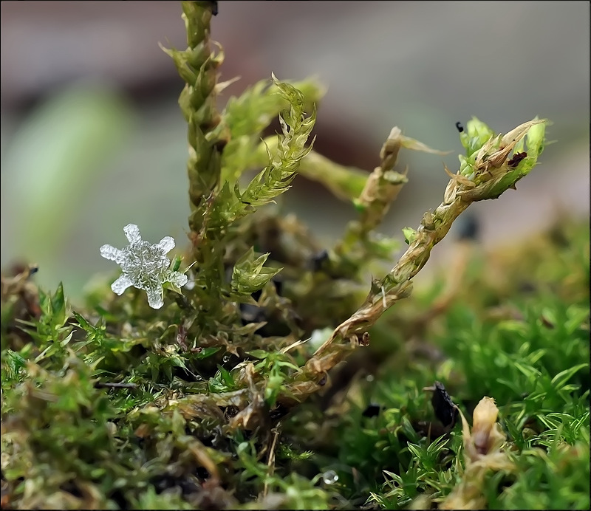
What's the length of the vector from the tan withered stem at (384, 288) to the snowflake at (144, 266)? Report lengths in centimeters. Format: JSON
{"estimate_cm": 0.8}
